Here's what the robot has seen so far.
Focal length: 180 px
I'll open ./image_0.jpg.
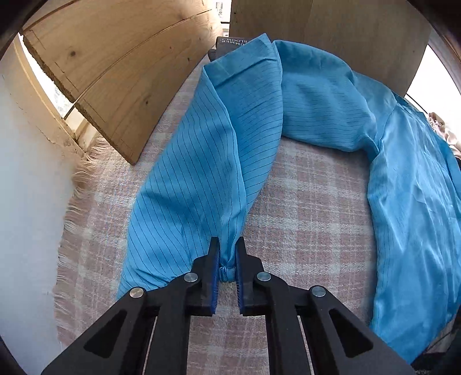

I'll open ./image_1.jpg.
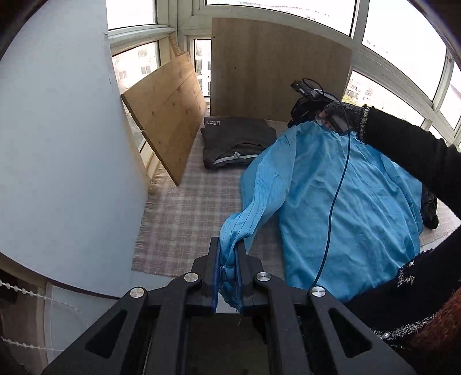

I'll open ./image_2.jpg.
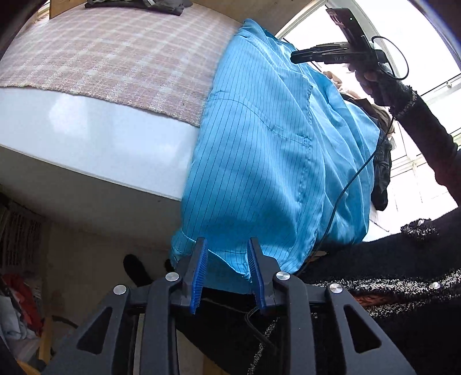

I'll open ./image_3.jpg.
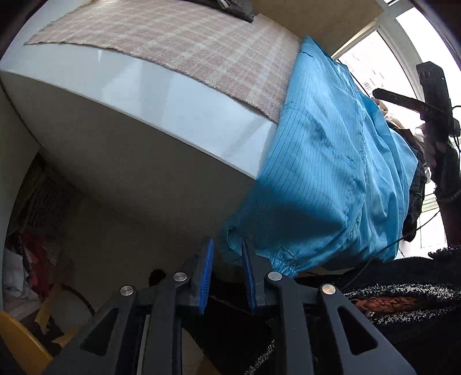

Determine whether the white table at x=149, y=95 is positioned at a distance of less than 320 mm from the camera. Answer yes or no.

yes

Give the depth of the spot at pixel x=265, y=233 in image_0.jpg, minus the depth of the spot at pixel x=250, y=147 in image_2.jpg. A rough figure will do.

25 mm

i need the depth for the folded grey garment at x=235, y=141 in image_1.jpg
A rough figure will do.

around 585 mm

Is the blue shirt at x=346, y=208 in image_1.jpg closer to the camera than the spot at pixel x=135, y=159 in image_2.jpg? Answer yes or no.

no

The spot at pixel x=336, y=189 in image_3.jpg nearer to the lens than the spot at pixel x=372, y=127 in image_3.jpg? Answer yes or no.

yes

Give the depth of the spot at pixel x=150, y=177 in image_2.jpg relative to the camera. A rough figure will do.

around 128 mm

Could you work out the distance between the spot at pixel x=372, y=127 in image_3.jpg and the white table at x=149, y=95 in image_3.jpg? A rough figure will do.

around 646 mm

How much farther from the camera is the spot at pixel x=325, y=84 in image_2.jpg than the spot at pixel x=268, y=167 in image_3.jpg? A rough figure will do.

304 mm

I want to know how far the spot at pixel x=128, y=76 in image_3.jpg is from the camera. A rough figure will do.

around 131 mm

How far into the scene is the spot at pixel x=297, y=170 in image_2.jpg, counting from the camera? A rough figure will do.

around 188 mm

